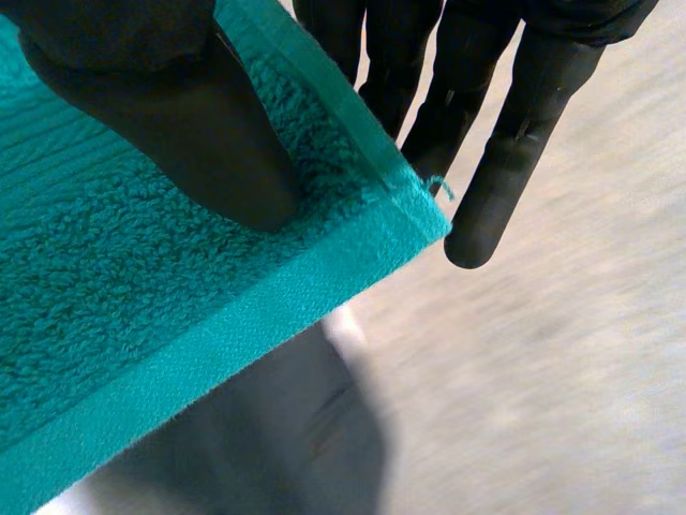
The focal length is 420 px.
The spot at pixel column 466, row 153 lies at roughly 549mm from the camera.
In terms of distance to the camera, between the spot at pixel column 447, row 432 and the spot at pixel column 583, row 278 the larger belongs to the spot at pixel column 447, row 432.
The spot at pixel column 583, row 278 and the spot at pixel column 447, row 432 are 326mm apart.
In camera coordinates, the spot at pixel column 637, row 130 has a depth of 488mm.
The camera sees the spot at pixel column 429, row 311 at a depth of 632mm.
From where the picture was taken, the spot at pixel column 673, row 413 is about 574mm away.
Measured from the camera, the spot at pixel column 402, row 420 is 705mm away.
